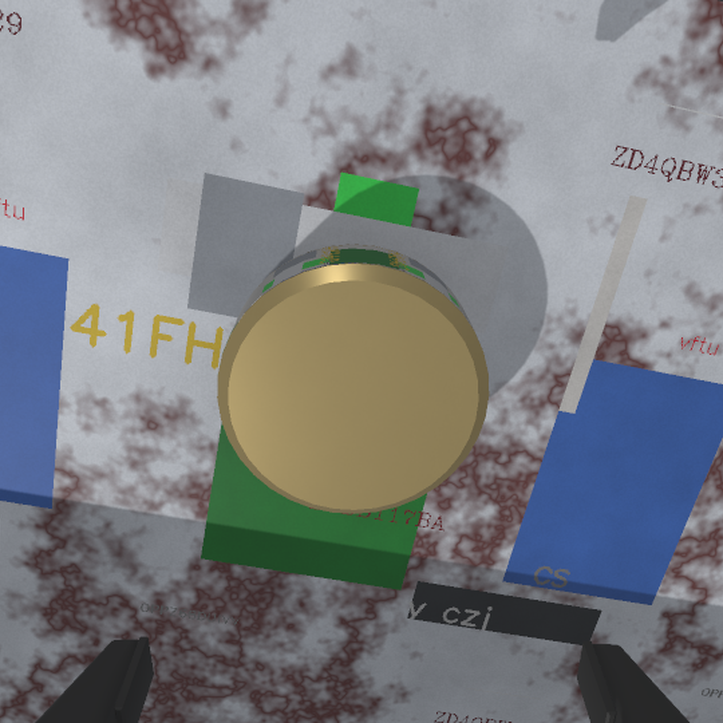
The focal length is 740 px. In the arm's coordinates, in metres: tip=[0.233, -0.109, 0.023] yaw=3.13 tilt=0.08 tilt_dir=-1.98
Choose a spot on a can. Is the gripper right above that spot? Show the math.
Can: pixel (352, 380)
Where the gripper would land: (355, 392)
Offset right in the image ~ -0.001 m
Offset up in the image ~ 0.004 m
Image right, in the arm's axes = (cos(yaw), sin(yaw)) = (cos(3.13), sin(3.13)) = (-1.000, 0.012)
Image up, in the arm's axes = (-sin(yaw), cos(yaw)) = (-0.012, -1.000)
Move = offset right * image right + offset up * image up = -0.001 * (-1.000, 0.012) + 0.004 * (-0.012, -1.000) = (0.001, -0.004) m
Goal = tip + move = (0.233, -0.109) + (0.001, -0.004) = (0.234, -0.113) m
Length of the move = sqrt(0.001**2 + (-0.004)**2) = 0.004 m
Lined up (within 0.02 m)? 0.004 < 0.02, so yes
